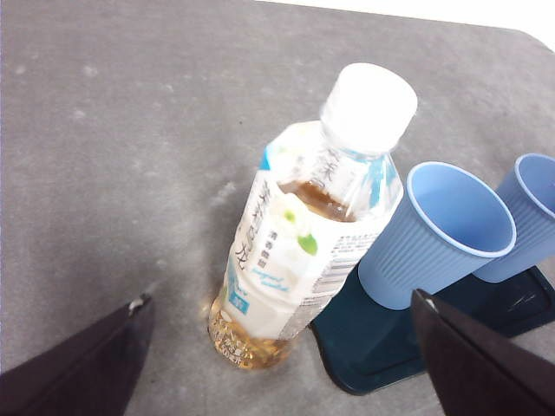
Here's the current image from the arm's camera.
**Question:** How far is the white cap near 368,108 laterally from where the fingertips are?
Options: left by 0.028 m | right by 0.028 m
**Answer:** right by 0.028 m

**Question:** What lateral offset separates the bottle near 326,191 from the gripper's fingertips?
**Answer:** right by 0.016 m

**Question:** How far is the white cap near 368,108 beyond where the jaws currently end, along the gripper axis?
Options: 0.032 m | 0.016 m | 0.008 m | 0.064 m
**Answer:** 0.032 m

**Question:** If the end effector travels 0.06 m straight along where it's pointed, does it stop short of the bottle near 326,191?
Options: Yes | No
**Answer:** No

